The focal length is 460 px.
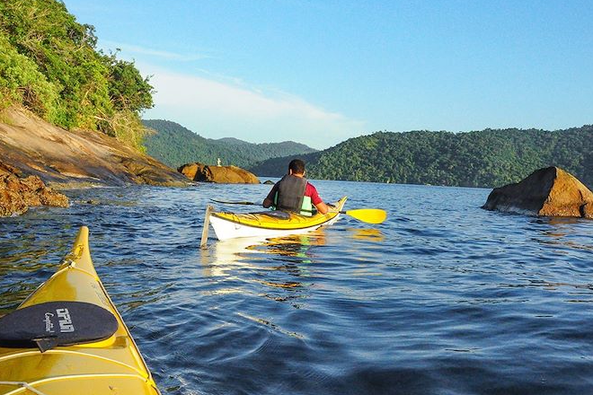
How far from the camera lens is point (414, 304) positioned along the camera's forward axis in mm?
5161

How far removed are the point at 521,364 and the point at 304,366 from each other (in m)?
1.65

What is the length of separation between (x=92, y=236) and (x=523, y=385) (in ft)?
27.1

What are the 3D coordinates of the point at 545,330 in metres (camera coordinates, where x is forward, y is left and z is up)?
(4.23, -2.32, -1.24)

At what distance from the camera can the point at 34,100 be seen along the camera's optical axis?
26.8 meters

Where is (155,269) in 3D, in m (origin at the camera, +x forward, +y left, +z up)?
(6.67, 2.01, -1.04)

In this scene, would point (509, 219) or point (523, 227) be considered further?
point (509, 219)

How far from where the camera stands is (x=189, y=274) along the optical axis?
255 inches

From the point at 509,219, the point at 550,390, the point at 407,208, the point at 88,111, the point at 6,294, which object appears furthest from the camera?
the point at 88,111

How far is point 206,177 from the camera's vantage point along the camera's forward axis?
155 feet

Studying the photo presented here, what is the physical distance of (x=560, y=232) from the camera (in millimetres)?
12276

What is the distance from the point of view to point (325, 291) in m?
5.83

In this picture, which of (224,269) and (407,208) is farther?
(407,208)

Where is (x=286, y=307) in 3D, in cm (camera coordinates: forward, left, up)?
(504, 11, -120)

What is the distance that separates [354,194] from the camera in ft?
144

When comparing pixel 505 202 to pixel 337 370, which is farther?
pixel 505 202

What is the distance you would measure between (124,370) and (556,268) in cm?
723

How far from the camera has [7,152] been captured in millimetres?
19434

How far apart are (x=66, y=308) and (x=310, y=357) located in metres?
1.80

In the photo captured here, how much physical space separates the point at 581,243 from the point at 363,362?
8991 millimetres

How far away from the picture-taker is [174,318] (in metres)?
4.49

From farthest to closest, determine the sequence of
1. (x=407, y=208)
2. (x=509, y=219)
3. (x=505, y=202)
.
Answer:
(x=407, y=208)
(x=505, y=202)
(x=509, y=219)

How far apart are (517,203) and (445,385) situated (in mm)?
17502
